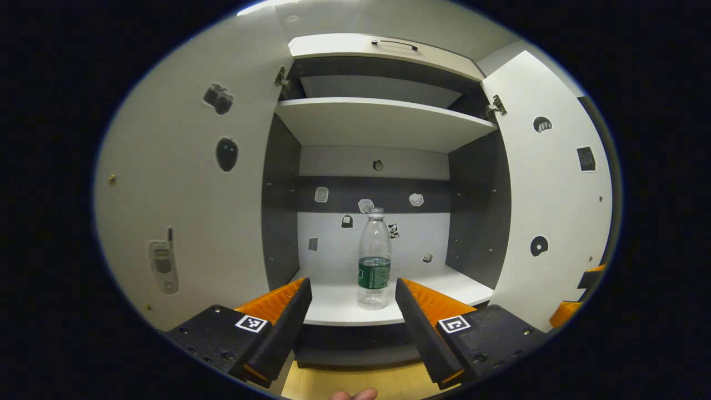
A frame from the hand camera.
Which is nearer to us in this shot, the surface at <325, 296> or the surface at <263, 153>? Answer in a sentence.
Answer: In this photo, of the surface at <325, 296> and the surface at <263, 153>, the one closer to the camera is the surface at <263, 153>.
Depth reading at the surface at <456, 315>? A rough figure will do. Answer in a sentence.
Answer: The camera is separated from the surface at <456, 315> by 3 inches.
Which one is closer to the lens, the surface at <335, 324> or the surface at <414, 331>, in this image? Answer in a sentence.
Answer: Looking at the surface at <335, 324> and the surface at <414, 331>, the camera sits closer to the surface at <414, 331>.
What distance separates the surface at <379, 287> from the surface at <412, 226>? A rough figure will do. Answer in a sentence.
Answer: The estimated distance from the surface at <412, 226> to the surface at <379, 287> is 11 inches.
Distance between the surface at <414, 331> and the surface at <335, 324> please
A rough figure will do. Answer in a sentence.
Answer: The actual distance between the surface at <414, 331> and the surface at <335, 324> is close to 10 inches.
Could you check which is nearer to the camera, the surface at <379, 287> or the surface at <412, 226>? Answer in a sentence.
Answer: Of the surface at <379, 287> and the surface at <412, 226>, the one in front from the camera's view is the surface at <379, 287>.
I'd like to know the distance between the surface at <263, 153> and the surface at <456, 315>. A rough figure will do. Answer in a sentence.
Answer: A straight line from the surface at <263, 153> to the surface at <456, 315> would be 12 inches long.
